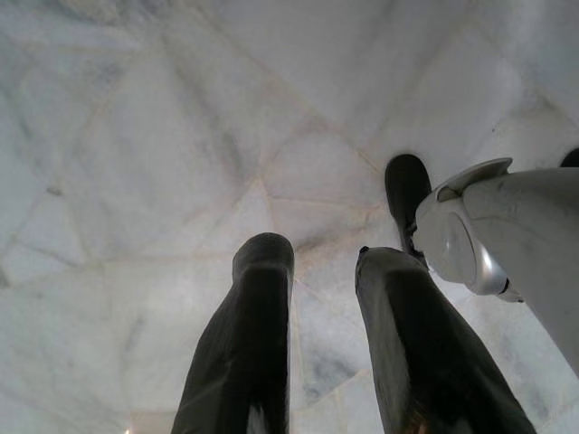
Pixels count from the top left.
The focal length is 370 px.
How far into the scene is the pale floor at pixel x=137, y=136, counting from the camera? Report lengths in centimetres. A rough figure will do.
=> ~68 cm
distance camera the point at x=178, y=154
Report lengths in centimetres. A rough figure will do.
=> ~68 cm
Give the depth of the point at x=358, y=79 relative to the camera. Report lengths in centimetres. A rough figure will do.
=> ~62 cm
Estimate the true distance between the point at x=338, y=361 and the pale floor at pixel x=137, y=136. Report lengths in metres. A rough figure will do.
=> ~0.57 m
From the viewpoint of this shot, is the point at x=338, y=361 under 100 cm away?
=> yes
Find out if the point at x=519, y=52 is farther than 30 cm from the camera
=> yes
